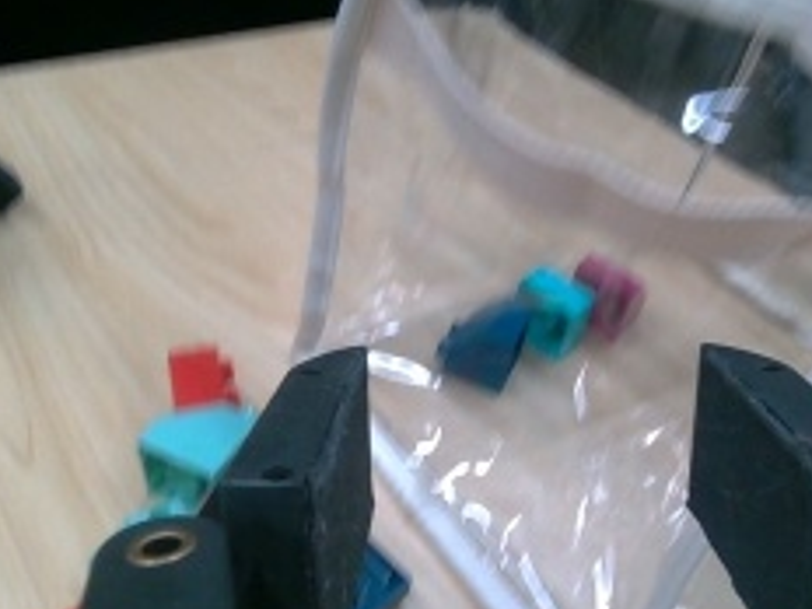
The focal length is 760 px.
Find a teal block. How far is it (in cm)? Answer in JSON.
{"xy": [561, 299], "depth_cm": 35.7}
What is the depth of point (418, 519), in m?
0.29
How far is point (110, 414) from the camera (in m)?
0.30
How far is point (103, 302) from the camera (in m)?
0.35
